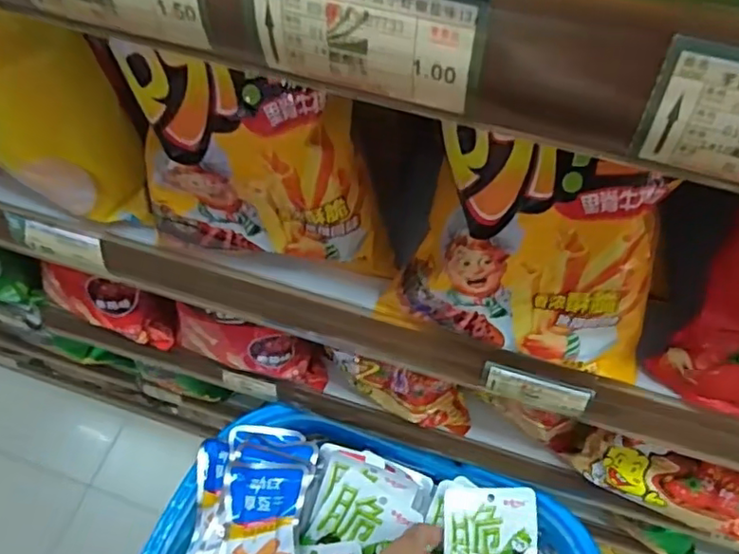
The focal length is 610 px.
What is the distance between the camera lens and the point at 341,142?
29.6cm

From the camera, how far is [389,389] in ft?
1.691

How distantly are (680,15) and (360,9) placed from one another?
0.076 metres

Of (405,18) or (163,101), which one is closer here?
(405,18)

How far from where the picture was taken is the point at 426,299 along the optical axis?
0.315 m

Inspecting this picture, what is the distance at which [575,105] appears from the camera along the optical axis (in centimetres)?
15.1

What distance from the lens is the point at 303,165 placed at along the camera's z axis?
0.955ft

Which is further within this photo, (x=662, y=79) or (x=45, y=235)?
(x=45, y=235)

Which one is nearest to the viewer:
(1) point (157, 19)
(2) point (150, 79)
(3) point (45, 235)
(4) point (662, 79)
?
(4) point (662, 79)

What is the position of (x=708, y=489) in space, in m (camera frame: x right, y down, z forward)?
(0.242, 0.151, 0.409)

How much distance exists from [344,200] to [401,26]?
163 millimetres

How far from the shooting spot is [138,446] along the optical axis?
134.3cm

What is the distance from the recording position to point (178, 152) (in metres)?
0.292

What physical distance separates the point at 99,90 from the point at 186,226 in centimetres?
8.1

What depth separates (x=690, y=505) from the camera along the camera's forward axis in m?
0.421

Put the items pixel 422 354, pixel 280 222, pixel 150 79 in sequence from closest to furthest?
pixel 150 79, pixel 280 222, pixel 422 354

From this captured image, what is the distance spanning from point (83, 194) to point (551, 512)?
47.2 centimetres

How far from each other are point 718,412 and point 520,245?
0.158 m

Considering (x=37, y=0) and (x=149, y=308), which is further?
(x=149, y=308)

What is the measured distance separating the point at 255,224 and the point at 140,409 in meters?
0.975

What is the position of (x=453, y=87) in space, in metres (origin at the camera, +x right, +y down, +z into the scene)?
(0.022, -0.050, 0.161)

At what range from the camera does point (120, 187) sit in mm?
377

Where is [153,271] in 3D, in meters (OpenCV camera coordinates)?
(-0.145, -0.003, 0.428)
